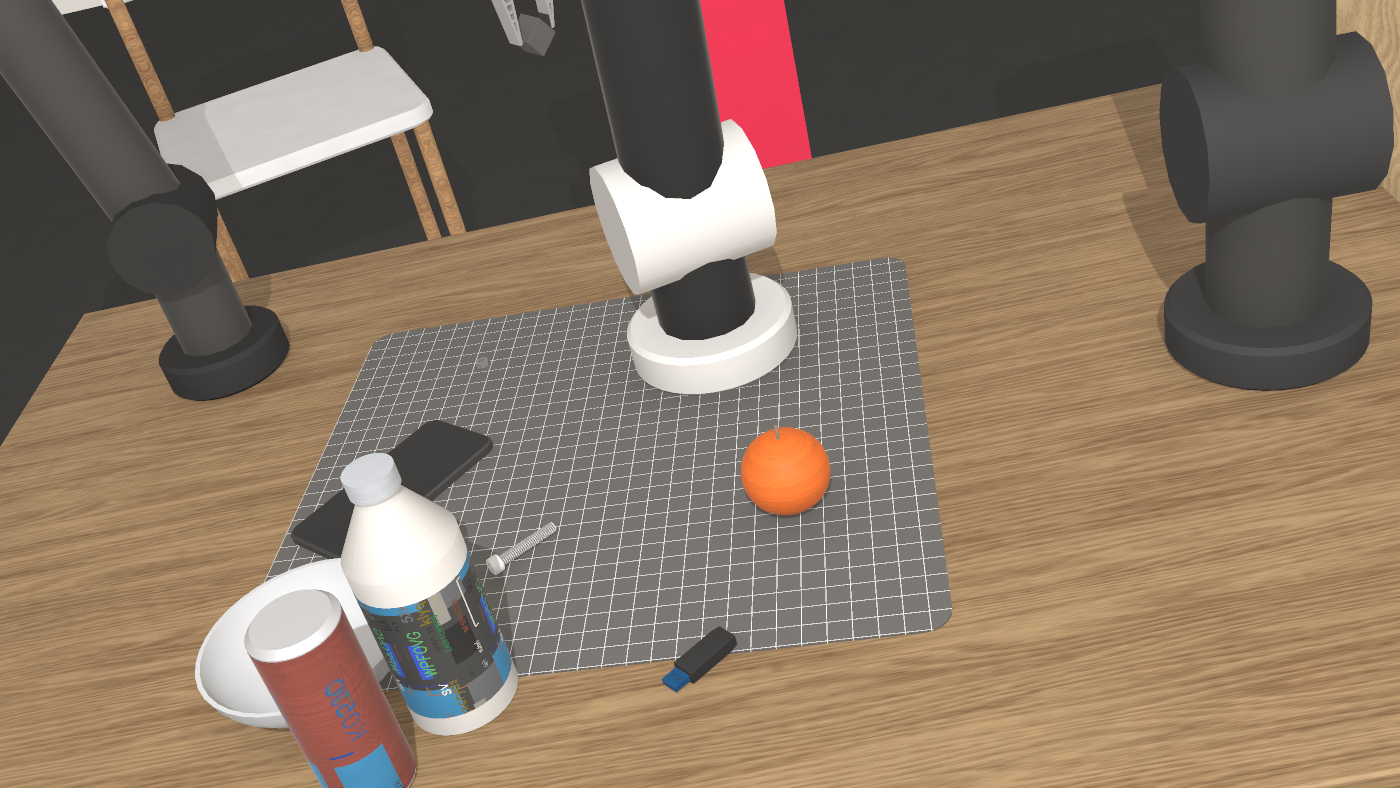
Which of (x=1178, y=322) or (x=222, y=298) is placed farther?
(x=222, y=298)

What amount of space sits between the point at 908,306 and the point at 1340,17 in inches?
16.78

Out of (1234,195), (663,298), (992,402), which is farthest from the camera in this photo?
(663,298)

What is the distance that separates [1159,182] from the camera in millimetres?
1183

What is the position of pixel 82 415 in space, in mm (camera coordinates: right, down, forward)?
(-559, 19, 1243)

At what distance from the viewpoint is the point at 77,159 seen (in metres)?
1.10

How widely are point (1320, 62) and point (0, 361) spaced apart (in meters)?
2.75

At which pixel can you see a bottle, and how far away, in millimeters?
[424,602], 764 millimeters

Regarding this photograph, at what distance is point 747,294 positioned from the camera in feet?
3.49

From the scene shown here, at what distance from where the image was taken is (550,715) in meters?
0.82

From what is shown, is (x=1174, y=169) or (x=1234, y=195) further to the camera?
(x=1174, y=169)

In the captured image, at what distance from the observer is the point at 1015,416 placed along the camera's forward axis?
960mm

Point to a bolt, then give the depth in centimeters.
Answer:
(520, 548), 94.0 centimeters

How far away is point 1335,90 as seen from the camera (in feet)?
2.73

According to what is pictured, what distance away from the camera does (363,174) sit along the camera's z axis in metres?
3.30

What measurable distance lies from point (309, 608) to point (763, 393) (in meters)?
0.42

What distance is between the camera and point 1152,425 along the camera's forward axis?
92.2 centimetres

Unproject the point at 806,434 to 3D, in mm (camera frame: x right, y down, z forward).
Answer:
(70, 27, 908)

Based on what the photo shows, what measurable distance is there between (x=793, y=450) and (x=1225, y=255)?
12.51 inches
